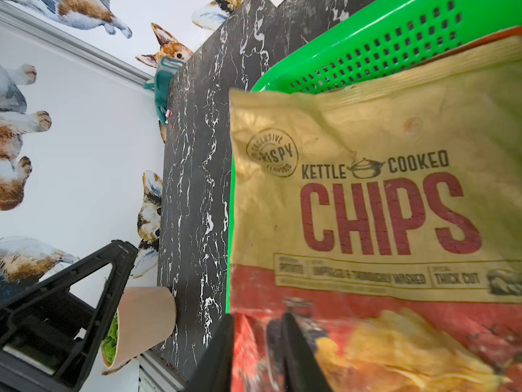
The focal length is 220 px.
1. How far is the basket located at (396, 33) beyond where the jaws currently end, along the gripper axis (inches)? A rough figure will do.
6
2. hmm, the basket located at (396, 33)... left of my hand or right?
right
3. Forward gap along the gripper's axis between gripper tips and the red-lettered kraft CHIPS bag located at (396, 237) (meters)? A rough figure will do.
0.07
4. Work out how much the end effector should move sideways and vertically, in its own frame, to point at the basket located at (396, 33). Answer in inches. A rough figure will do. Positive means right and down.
(4, -5)
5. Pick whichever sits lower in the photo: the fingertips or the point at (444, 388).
the point at (444, 388)
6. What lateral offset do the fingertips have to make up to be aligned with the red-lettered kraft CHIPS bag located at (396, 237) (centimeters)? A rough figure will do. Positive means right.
10
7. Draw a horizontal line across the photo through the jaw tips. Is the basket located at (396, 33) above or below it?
above
